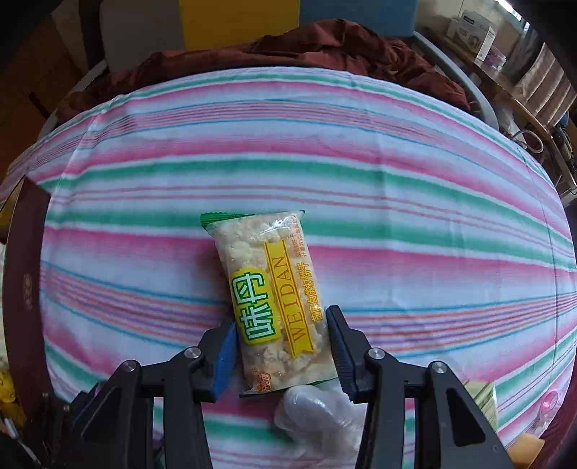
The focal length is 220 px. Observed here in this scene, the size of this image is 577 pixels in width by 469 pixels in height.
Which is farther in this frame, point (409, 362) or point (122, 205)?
point (122, 205)

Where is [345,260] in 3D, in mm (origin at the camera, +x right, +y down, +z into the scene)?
(38, 5, 132)

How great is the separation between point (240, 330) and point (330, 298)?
0.06 metres

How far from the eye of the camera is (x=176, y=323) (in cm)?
11.9

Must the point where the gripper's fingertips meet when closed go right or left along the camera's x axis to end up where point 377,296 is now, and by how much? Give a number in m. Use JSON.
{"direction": "right", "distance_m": 0.056}

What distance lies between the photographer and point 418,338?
0.385 ft

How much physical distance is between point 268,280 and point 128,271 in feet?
0.34

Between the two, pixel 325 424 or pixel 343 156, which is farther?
pixel 343 156

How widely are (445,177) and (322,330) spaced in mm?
173

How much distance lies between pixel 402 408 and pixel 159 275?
0.14m

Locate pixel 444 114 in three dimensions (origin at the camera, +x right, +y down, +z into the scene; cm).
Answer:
(20.1, -17.3, 18.4)

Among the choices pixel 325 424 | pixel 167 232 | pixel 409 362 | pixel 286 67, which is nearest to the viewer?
pixel 325 424

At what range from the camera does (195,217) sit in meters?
0.14

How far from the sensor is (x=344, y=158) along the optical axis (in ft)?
0.51

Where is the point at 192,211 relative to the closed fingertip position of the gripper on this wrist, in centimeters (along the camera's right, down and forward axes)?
(-6.4, -6.4, 1.2)

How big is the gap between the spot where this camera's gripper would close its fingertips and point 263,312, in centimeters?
2.9

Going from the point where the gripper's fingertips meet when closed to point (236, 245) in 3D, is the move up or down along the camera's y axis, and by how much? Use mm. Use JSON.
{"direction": "up", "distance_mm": 39}

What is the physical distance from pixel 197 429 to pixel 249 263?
0.08 meters

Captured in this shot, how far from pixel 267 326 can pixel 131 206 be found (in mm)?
139

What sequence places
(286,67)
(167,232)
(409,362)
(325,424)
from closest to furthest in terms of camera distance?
(325,424) < (409,362) < (167,232) < (286,67)

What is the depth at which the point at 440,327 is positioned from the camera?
0.390 ft

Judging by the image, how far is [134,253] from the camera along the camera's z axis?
5.16 inches

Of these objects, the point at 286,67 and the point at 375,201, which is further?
the point at 286,67

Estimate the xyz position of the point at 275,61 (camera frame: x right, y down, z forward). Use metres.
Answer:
(-0.011, -0.241, 0.205)

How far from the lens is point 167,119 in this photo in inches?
6.73

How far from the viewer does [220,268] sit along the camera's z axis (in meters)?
0.13

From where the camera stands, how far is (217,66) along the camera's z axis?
202 mm
